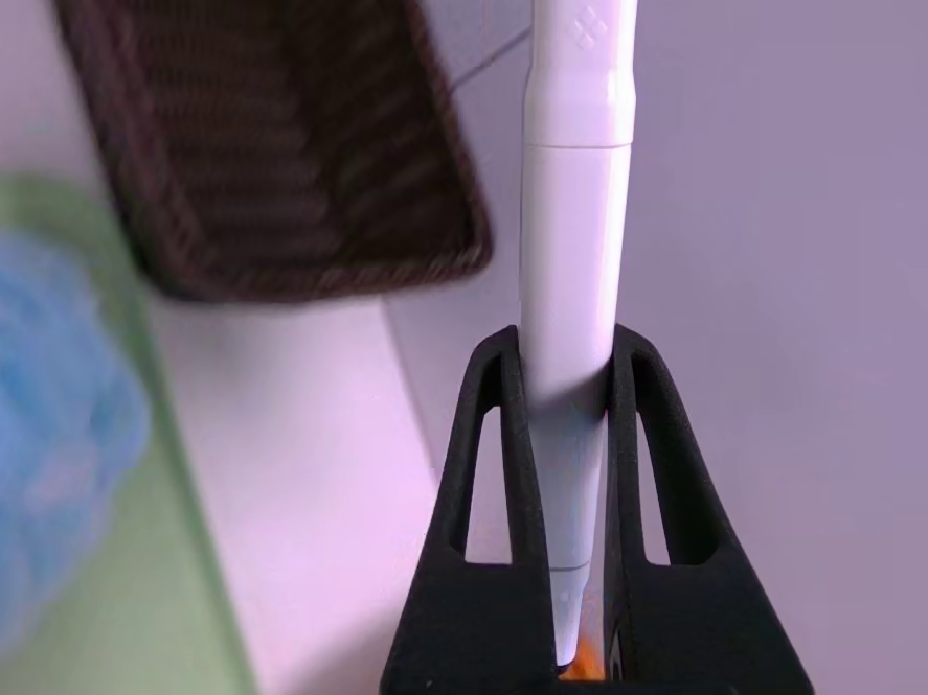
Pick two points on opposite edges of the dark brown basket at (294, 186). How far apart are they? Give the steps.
Physical size ≈ 18.5 cm
Edge pixels: (100, 150), (465, 150)
Size in pixels = 465 - 100 = 365 px
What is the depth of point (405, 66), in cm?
39.4
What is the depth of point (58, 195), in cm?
32.1
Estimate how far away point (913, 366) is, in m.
0.28
